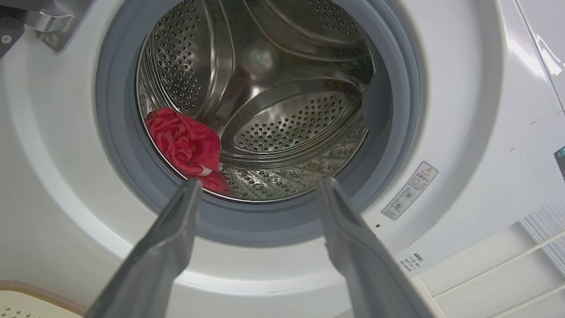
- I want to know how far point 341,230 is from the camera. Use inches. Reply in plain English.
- Point 341,230 appears at a camera distance of 3.2 inches.
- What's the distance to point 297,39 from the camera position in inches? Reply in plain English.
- The depth of point 297,39 is 24.6 inches.
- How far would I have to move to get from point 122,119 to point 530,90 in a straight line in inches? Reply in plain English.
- The real-world distance between point 122,119 and point 530,90 is approximately 16.1 inches.
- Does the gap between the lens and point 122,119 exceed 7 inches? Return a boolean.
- True
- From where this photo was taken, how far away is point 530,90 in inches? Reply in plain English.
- The image puts point 530,90 at a depth of 11.4 inches.
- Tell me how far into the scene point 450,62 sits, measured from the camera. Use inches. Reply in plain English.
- The image puts point 450,62 at a depth of 11.3 inches.
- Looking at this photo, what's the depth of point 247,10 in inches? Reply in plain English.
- Looking through the camera, point 247,10 is about 23.2 inches away.
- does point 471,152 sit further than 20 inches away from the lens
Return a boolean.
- False
